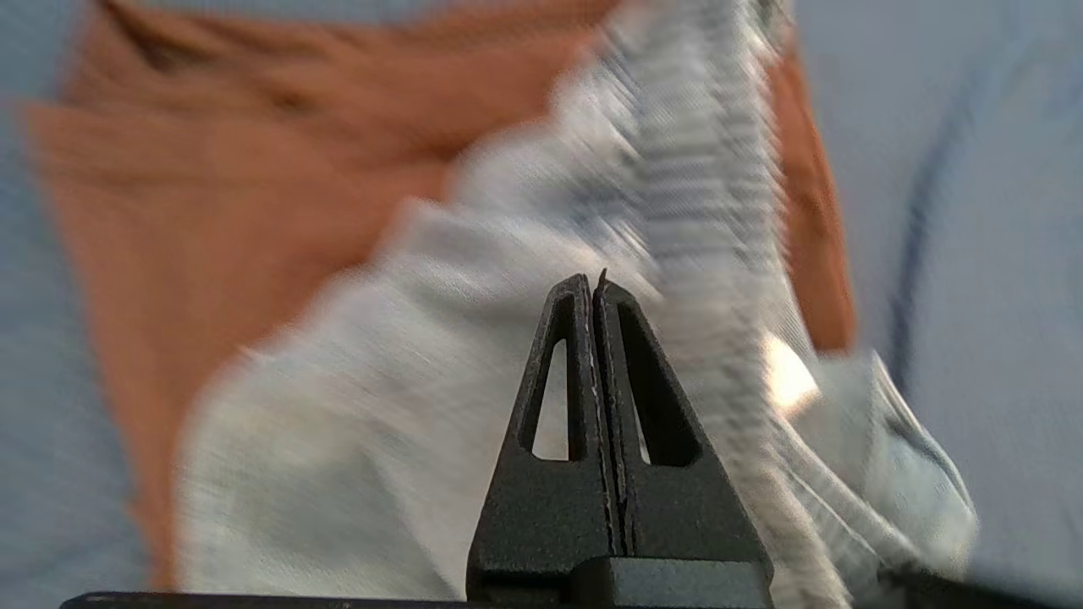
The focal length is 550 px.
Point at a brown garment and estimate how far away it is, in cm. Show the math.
Pixel: (242, 138)
Edge pixels: (77, 49), (351, 265)
Size in the image = √((351 - 77)² + (265 - 49)²) = 349 px
Actual size ≈ 11.8 cm
Depth = focal length · actual size / size in the image = 550 · 11.8 / 349 = 18.6 cm
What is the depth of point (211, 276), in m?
0.189
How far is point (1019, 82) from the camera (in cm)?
36.1
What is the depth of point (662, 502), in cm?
7.6
